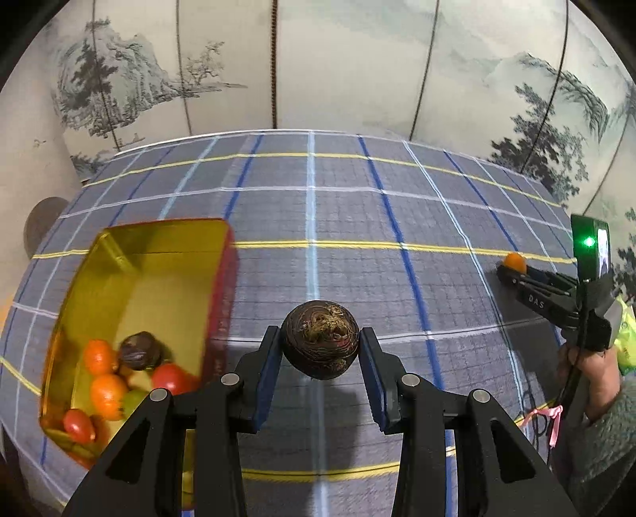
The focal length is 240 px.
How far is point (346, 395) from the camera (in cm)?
16.9
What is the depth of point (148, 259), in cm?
23.3
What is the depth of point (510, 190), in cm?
41.3
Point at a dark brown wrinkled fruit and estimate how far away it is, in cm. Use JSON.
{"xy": [320, 338], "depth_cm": 10.0}
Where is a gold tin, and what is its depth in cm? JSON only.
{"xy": [167, 254], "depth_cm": 23.9}
